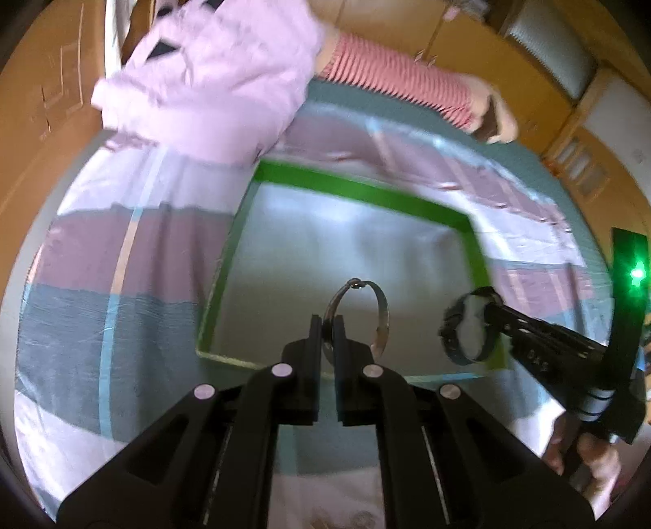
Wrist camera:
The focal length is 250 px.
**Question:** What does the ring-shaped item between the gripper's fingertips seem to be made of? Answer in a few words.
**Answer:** Shiny silvery metal

**Question:** Which object, the spot at column 149, row 268 or the spot at column 346, row 462, has more distance to the camera?
**Answer:** spot at column 149, row 268

**Question:** camera to the green box near column 358, row 191 distance pls
[inches] A rough figure will do. Number only.
**Answer:** 11

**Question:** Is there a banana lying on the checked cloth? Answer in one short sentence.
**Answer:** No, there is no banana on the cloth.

**Question:** Measure how far the green box near column 358, row 191 and the spot at column 536, row 196 are from each other. [inches] A rough figure will do. Number only.
**Answer:** 30

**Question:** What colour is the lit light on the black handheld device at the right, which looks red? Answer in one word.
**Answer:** Green

